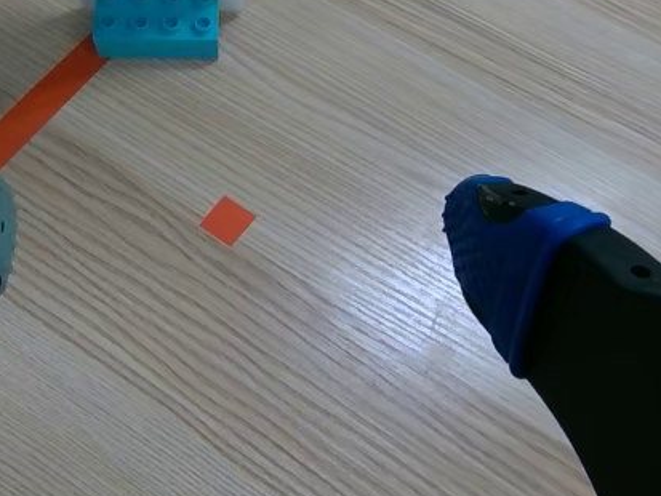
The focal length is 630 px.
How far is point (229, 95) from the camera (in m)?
0.339
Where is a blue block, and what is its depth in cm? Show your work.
Pixel: (141, 23)
Opposite edges: (95, 23), (218, 23)
Span in the image = 218 - 95 = 123 px
True span ~ 6.5 cm
Distance from the camera = focal length * true span / span in the image = 630 * 6.5 / 123 = 33.3 cm
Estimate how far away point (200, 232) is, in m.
0.303
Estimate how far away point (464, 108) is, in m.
0.352
